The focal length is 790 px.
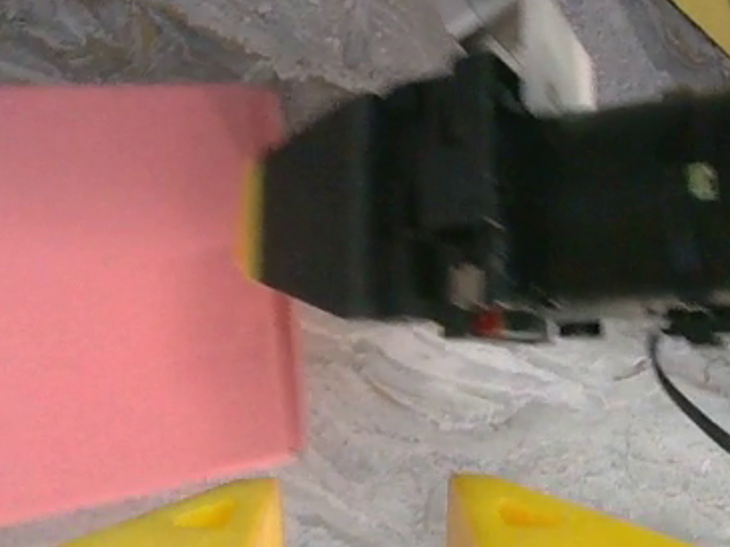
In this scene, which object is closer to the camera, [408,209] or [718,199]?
[718,199]

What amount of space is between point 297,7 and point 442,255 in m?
0.164

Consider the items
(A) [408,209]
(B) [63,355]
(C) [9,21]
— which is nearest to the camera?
(A) [408,209]

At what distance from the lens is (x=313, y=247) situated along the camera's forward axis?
20.6cm

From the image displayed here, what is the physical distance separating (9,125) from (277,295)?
0.102 m

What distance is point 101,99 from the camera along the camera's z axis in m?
0.247

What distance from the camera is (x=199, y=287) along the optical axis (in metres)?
0.258

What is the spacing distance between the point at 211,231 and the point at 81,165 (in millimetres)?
46

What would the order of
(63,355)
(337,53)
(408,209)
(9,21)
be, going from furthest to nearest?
(337,53), (9,21), (63,355), (408,209)

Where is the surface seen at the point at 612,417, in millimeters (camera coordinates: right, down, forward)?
(118, 69, 382)

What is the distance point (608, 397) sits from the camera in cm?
38.2

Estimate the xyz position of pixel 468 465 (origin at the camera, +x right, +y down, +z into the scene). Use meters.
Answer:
(0.044, 0.082, 0.343)

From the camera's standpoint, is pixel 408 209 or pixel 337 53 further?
pixel 337 53

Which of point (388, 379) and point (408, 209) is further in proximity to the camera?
point (388, 379)

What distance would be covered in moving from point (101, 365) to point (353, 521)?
12.8 centimetres

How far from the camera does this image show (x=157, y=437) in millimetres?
252

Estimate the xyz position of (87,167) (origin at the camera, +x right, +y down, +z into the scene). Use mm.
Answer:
(-87, -33, 243)

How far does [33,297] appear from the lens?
23.4cm

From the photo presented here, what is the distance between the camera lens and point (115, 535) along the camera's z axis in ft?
0.249

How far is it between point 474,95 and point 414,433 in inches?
7.31

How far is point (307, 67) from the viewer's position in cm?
31.5

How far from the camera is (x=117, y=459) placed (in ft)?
0.806

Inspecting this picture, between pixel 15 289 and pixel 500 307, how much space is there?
0.144 metres
